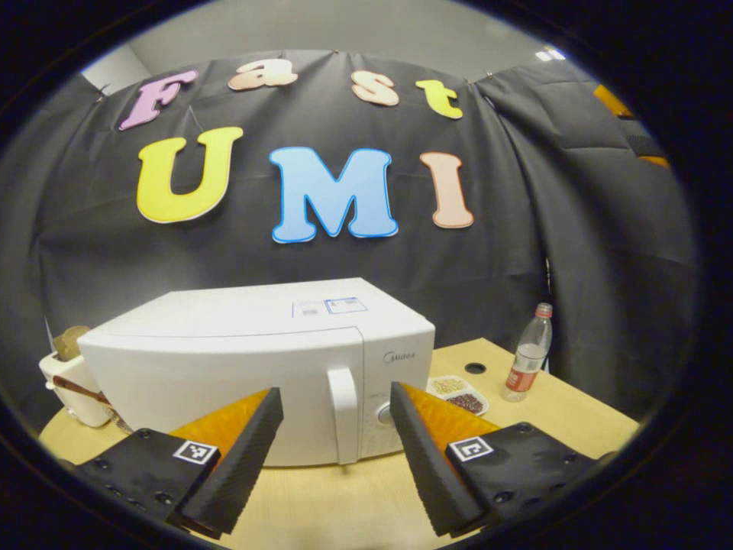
Prompt: Point to the dish, then give the depth in cm.
Response: (457, 390), 44 cm

Prompt: How far is it from the point at (401, 359) over to the point at (431, 453)? I need it in cm.
Response: 16

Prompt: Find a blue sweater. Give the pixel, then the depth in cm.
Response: No blue sweater in this image.

Prompt: Let me check the distance from the point at (476, 278) to the point at (399, 164). I need it in cm.
Response: 49

Prompt: At which pixel can you see the plastic bottle, and how far away, in cm?
Response: (528, 352), 35 cm

Prompt: Give the pixel coordinates of a white microwave oven.
Response: (243, 358)

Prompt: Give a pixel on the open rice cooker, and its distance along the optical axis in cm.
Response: Not found.

